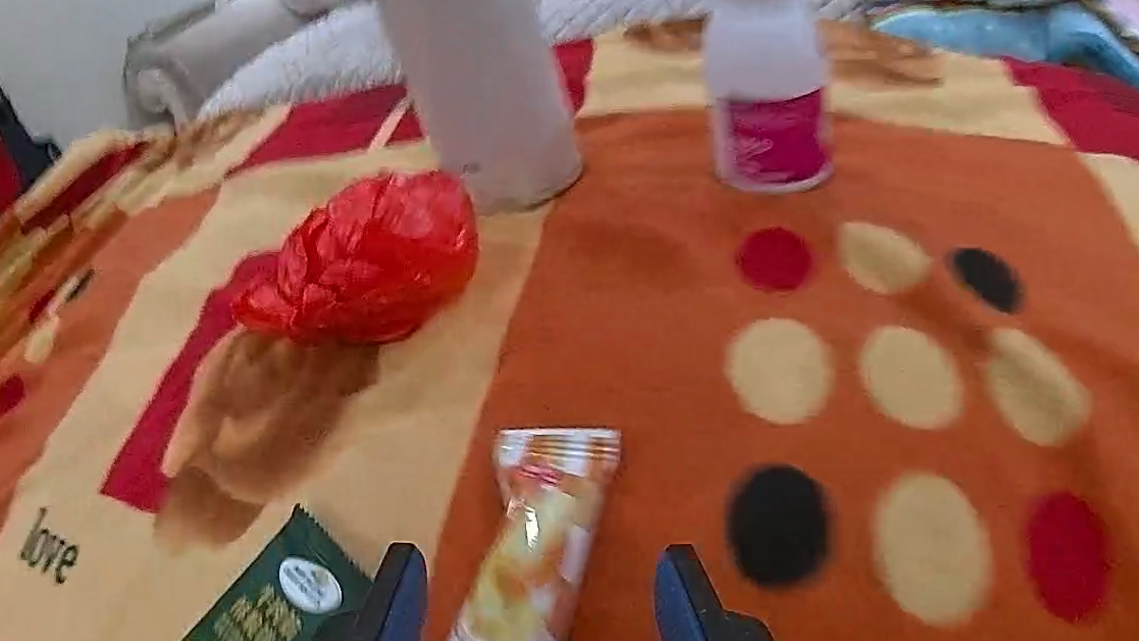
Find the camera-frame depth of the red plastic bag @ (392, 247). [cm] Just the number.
20.4

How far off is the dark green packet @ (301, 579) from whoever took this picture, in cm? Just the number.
16.2

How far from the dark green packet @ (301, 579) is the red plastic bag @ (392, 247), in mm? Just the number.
111

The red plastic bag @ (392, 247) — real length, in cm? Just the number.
8.5

